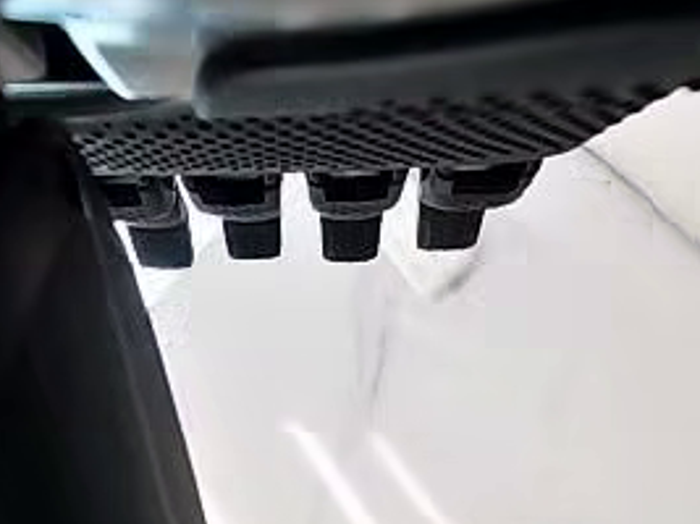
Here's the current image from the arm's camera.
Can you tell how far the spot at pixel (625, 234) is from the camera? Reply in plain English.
The spot at pixel (625, 234) sits 0.855m from the camera.

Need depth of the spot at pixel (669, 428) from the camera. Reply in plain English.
The spot at pixel (669, 428) sits 0.766m from the camera.

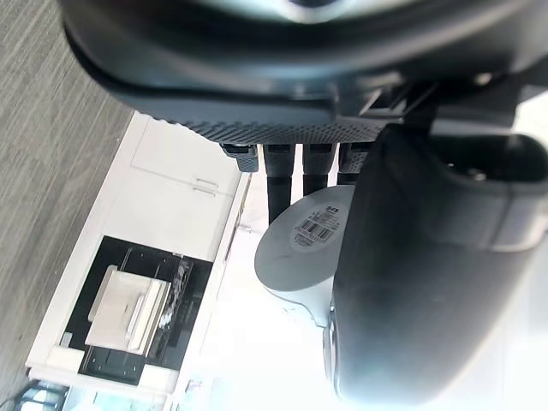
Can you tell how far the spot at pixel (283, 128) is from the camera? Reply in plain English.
The spot at pixel (283, 128) sits 0.073m from the camera.

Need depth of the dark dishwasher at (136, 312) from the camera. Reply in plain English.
The dark dishwasher at (136, 312) sits 1.072m from the camera.

